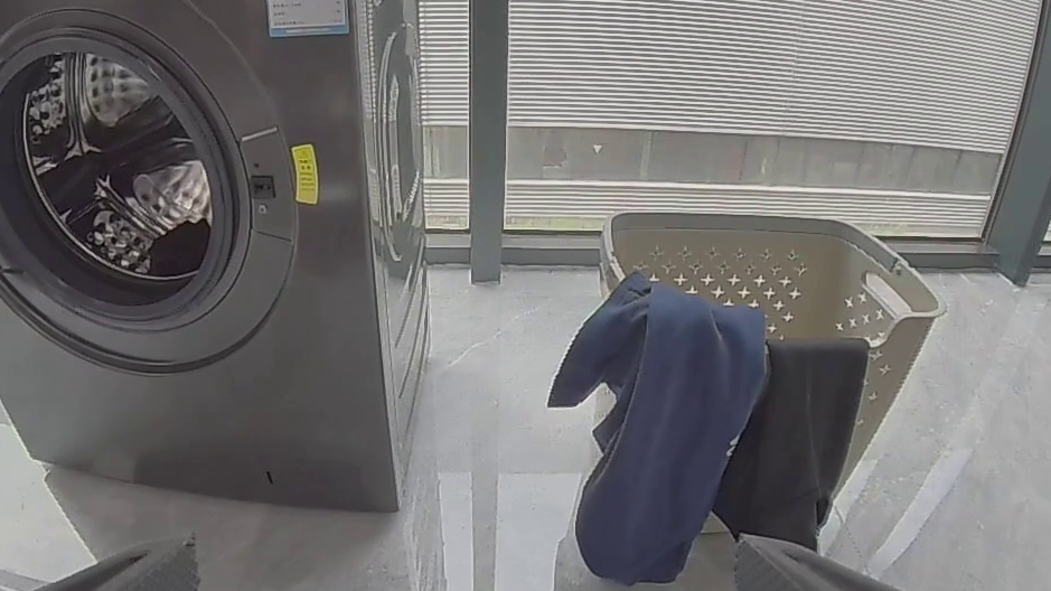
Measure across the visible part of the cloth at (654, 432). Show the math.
Actual size ≈ 19.7 cm
Edges: (551, 389), (725, 463)
Size in pixels = √((725 - 551)² + (463 - 389)²) = 189 px
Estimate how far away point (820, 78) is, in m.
1.208
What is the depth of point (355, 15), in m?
0.445
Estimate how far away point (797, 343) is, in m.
0.527
